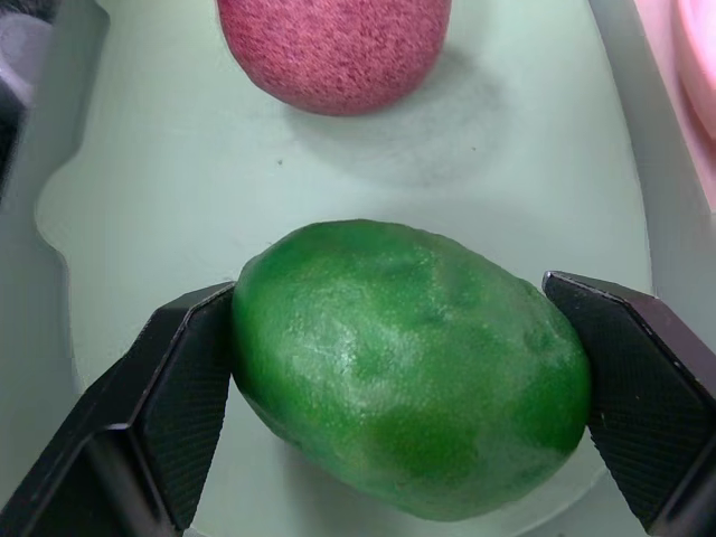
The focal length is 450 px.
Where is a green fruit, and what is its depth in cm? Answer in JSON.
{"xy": [414, 366], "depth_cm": 6.4}
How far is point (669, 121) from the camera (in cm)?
13.7
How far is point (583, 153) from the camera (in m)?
0.139
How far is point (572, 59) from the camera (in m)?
0.152
